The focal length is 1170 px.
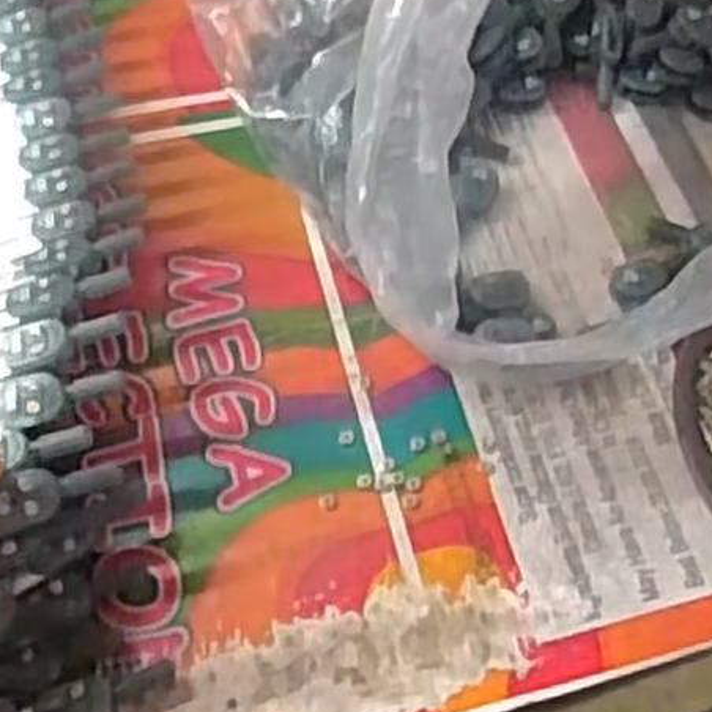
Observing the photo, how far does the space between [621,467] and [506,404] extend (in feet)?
0.129

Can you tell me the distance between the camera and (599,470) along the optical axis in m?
0.356

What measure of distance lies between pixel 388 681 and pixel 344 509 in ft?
0.164

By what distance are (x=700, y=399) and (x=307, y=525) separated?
122 millimetres

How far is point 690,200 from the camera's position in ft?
1.336

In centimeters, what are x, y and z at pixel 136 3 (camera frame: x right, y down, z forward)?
(-8.9, -14.2, 46.5)

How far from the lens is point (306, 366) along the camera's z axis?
0.376 metres

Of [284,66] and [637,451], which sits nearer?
[637,451]

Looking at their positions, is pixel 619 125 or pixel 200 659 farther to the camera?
pixel 619 125

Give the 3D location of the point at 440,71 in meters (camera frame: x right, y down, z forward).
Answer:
(0.026, -0.088, 0.355)

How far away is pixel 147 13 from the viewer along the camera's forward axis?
1.517 feet

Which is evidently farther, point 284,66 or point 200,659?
point 284,66

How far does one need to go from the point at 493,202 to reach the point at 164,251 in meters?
0.114

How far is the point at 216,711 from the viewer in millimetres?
320

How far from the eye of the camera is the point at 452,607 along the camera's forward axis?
1.092 feet

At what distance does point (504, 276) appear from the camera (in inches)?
15.23

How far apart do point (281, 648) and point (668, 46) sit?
0.844 feet

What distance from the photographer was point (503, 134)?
427 millimetres

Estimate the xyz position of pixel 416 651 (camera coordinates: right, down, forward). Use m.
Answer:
(0.017, 0.076, 0.326)

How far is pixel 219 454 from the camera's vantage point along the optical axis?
1.182ft

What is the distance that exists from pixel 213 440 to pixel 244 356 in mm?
30
